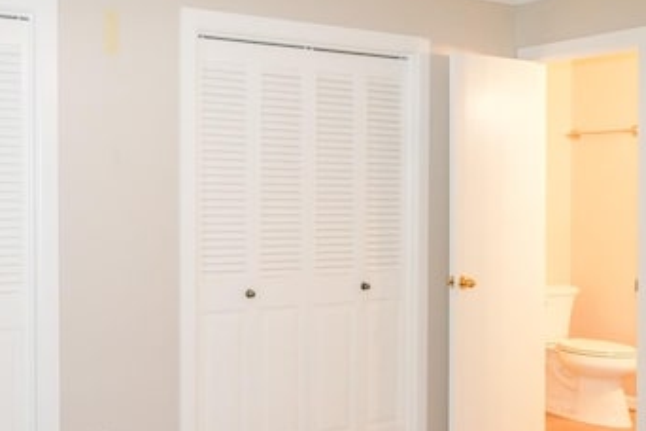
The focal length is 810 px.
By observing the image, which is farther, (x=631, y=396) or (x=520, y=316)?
(x=631, y=396)

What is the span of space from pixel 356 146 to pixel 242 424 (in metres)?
1.43

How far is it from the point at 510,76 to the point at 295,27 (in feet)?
4.10

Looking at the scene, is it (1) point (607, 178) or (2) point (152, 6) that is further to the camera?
(1) point (607, 178)

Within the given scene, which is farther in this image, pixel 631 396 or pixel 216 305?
pixel 631 396

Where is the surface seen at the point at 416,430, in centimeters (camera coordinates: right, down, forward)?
(46, 109, 421)

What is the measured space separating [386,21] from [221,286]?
1563 millimetres

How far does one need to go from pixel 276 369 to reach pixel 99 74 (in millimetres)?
1576

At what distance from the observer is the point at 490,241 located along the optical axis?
14.0ft

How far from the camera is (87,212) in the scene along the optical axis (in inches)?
124

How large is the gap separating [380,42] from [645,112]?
1.30 m

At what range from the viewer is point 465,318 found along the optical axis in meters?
4.18

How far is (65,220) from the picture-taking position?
3.10 meters

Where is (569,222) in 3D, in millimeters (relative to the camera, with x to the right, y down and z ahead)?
(1692, 43, 5877)

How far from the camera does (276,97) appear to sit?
12.2 ft

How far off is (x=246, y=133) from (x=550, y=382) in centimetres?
294

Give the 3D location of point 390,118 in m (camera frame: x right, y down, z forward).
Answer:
(0.33, -0.49, 4.15)

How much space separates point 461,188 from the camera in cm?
415

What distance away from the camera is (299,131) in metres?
3.81

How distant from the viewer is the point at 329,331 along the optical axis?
13.0ft

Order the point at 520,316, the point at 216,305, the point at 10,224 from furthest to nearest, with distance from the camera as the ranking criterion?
the point at 520,316 > the point at 216,305 > the point at 10,224

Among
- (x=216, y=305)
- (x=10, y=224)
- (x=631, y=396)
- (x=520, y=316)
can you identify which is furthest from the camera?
(x=631, y=396)

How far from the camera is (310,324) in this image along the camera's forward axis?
3881 mm
